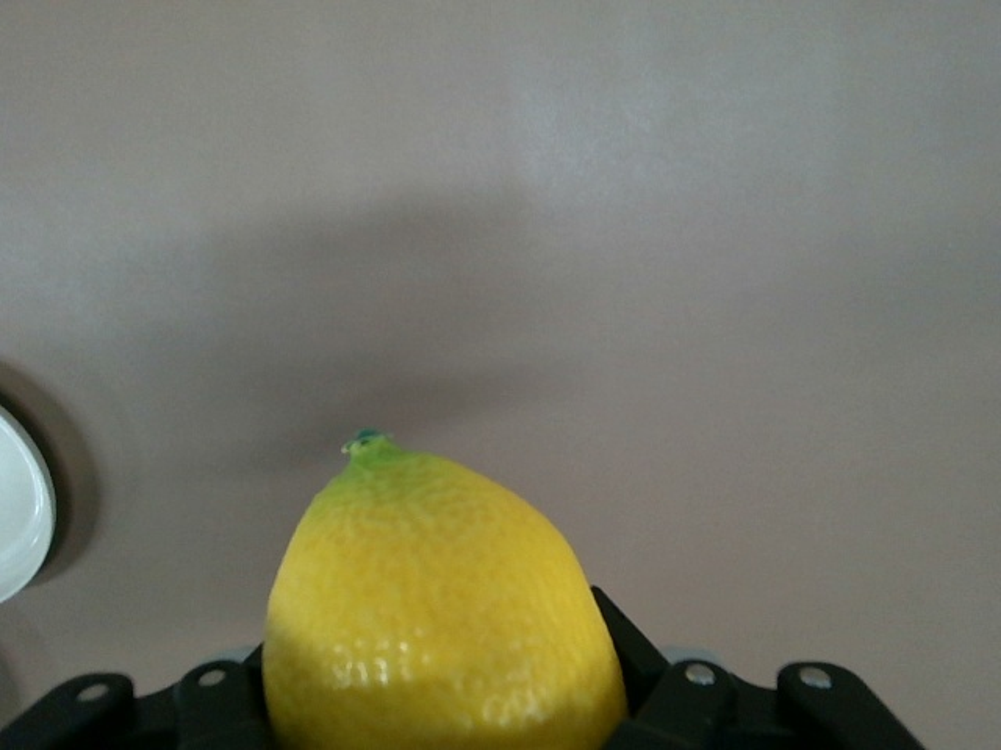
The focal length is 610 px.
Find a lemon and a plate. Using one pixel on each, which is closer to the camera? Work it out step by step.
Lemon: at (435, 621), depth: about 9.2 cm
Plate: at (25, 480), depth: about 42.0 cm
Comparison: 9.2 < 42.0
Answer: lemon
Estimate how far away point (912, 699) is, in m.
0.489
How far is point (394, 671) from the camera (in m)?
0.089
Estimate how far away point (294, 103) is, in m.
0.363
